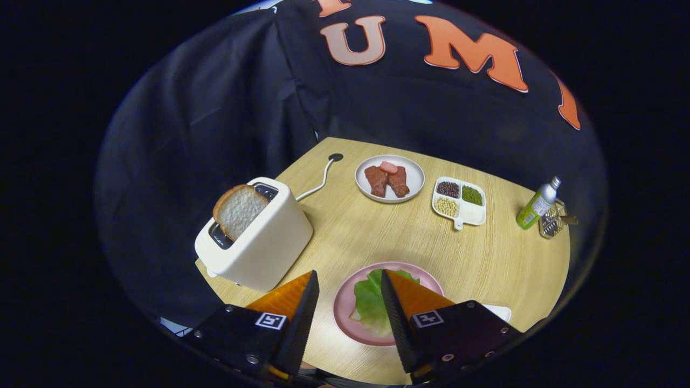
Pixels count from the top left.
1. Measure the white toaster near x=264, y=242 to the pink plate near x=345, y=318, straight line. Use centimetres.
21.1
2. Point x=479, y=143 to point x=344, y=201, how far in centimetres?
54.0
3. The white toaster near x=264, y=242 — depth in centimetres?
25.6
